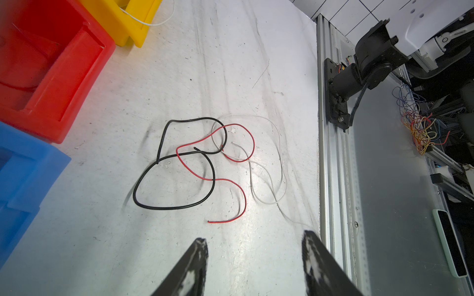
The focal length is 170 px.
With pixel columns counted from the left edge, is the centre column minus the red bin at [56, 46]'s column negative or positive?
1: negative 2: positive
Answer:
2
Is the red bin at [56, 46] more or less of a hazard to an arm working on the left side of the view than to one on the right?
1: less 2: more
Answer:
2
